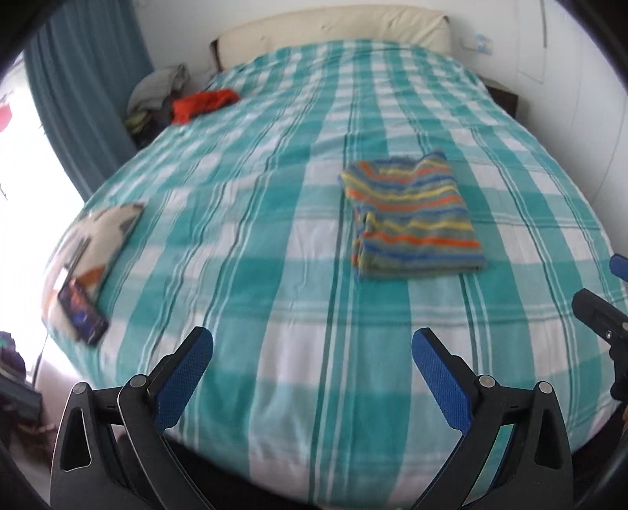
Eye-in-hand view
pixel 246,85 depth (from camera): 1.15 m.
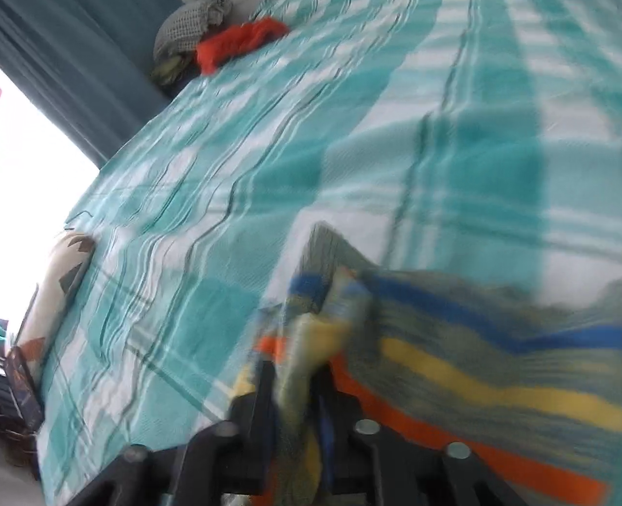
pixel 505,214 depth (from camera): 0.14 m.
